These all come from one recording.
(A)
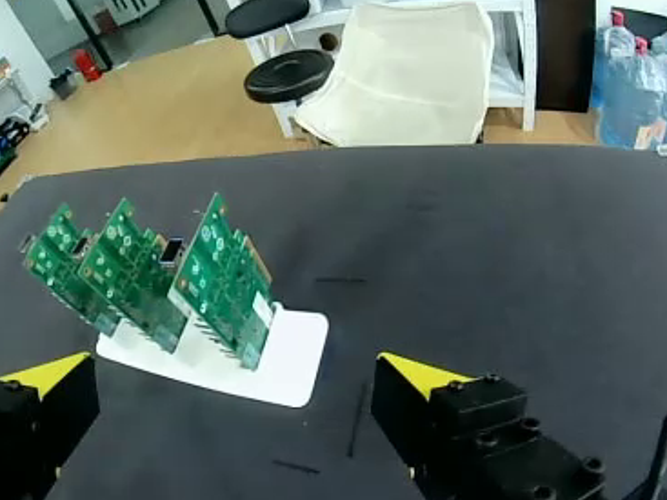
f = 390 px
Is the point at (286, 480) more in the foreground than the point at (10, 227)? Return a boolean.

true

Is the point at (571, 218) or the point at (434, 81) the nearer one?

point at (571, 218)

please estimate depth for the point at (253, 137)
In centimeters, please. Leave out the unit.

185.6

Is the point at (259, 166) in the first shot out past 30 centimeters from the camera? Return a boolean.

true

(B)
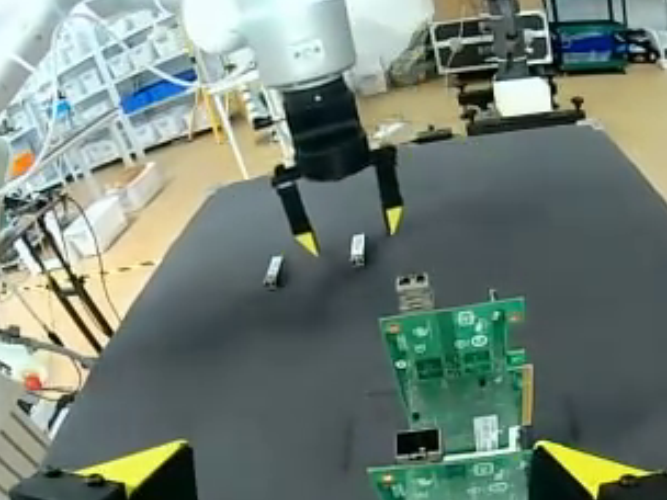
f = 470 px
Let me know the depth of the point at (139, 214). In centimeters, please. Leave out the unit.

327.2

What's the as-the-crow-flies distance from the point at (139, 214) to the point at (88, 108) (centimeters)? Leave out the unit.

200.3

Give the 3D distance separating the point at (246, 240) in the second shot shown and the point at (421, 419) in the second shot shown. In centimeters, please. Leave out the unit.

43.9

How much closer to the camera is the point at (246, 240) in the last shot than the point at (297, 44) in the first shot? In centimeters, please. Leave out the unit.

74.4

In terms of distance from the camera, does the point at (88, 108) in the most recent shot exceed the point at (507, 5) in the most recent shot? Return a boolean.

true

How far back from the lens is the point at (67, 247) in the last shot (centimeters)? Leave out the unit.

290.5

